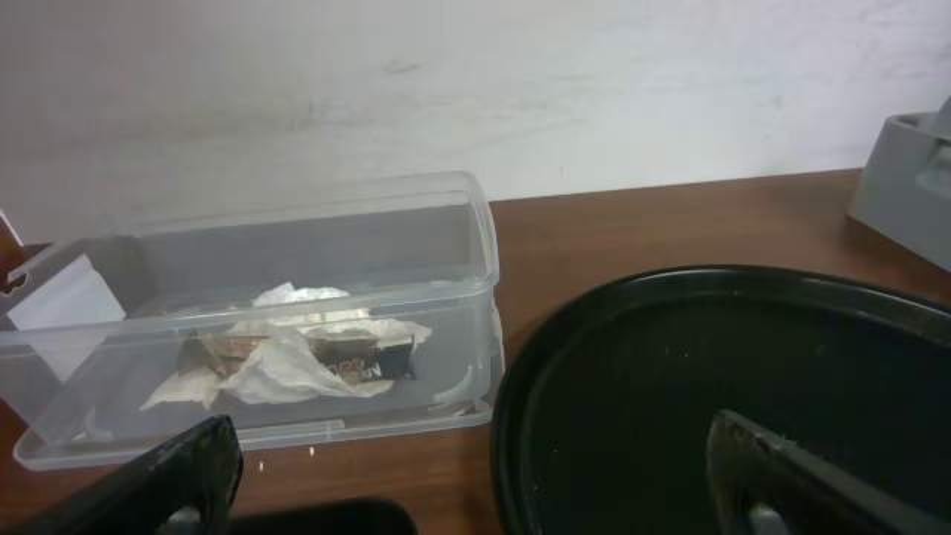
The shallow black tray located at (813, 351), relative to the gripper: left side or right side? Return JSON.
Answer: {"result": "right"}
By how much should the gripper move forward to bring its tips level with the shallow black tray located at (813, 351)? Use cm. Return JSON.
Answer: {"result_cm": 21.4}
